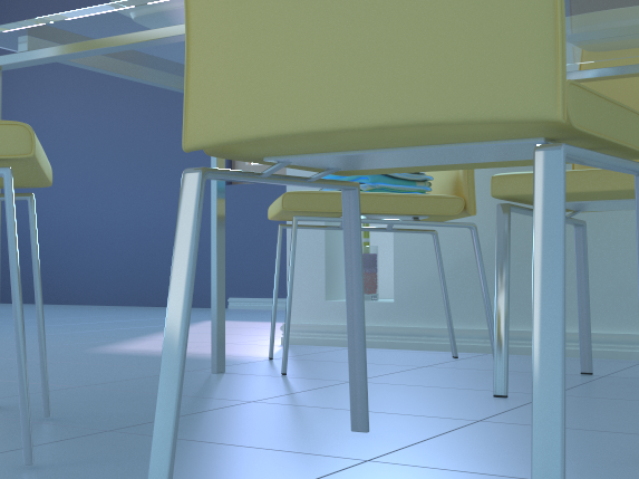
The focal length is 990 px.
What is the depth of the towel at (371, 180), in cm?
223.9
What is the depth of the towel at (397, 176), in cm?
223.7
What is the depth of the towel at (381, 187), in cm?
223.5
